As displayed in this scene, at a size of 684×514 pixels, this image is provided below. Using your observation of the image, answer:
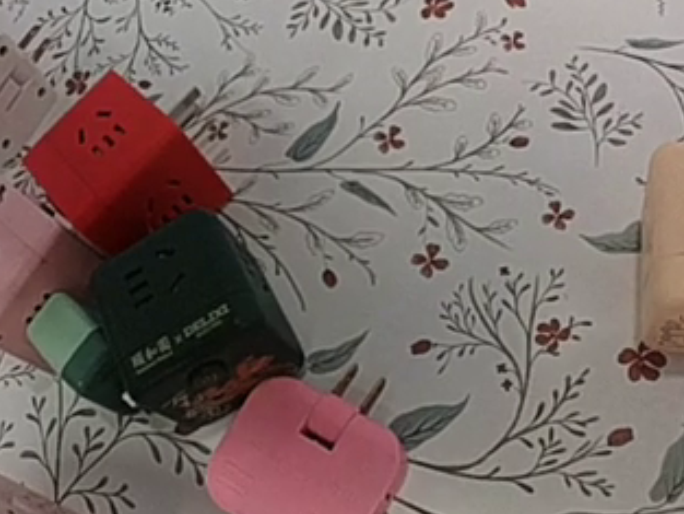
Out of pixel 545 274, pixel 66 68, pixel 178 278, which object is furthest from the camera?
pixel 66 68

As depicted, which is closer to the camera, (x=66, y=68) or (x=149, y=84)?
(x=149, y=84)

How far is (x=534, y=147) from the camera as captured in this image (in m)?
0.306

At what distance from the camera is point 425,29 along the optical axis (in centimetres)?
34.9

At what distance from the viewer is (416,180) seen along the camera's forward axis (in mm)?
315

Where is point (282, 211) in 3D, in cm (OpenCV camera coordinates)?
(-2.6, -2.0, 32.8)

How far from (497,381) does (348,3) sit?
0.689ft

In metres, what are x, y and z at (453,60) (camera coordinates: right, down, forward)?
(0.052, -0.091, 0.336)

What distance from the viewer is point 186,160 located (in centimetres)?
30.2

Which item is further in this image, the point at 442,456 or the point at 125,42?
the point at 125,42

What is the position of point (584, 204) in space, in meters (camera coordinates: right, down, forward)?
(0.098, -0.020, 0.290)

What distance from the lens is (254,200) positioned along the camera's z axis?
1.096ft

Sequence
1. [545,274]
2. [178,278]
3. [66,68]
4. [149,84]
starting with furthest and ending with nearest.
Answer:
1. [66,68]
2. [149,84]
3. [545,274]
4. [178,278]

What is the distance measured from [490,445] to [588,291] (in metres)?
0.069

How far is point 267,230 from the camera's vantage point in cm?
32.5

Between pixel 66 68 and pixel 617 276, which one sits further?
pixel 66 68

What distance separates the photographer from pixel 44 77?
39.0 centimetres

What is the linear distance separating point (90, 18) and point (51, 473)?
0.273 meters

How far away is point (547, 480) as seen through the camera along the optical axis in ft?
0.824

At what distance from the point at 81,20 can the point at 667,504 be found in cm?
40.9

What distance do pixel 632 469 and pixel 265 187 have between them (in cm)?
19.7

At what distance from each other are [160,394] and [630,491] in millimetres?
168

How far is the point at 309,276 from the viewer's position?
1.020ft
